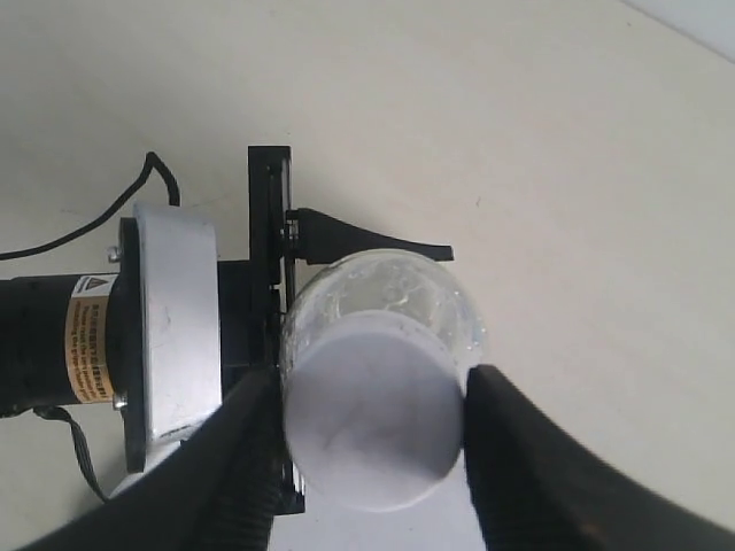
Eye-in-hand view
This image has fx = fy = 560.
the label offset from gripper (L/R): Left: 112 mm
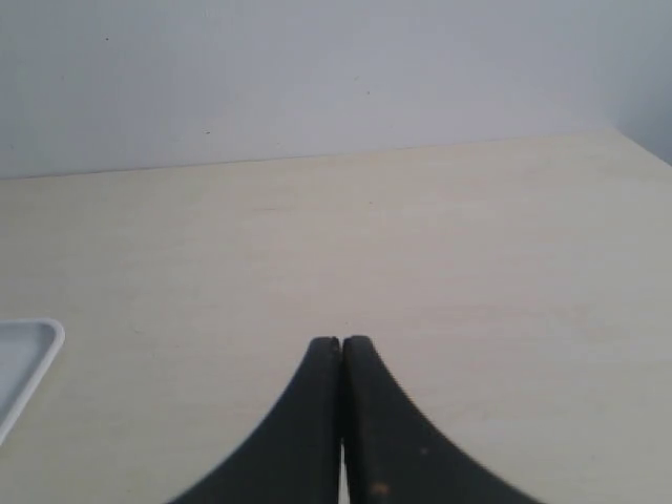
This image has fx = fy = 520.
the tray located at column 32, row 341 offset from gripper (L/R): Left: 233 mm
